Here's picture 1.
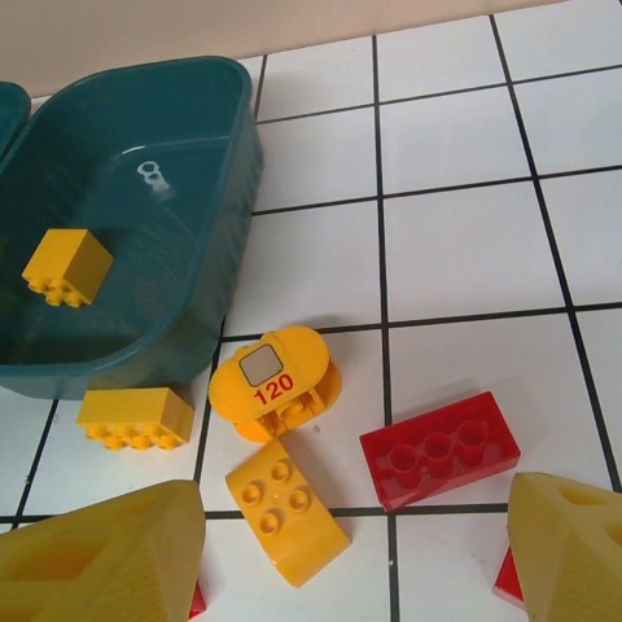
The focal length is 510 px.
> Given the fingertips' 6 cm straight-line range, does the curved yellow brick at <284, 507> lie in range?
No
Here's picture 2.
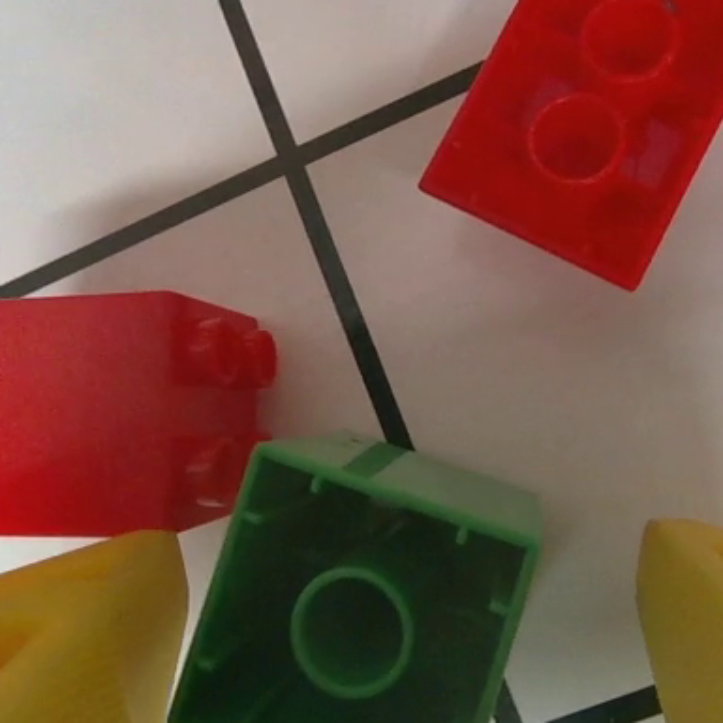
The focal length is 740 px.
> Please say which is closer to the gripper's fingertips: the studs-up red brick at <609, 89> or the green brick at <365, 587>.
The green brick
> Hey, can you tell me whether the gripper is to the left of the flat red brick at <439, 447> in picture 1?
Yes
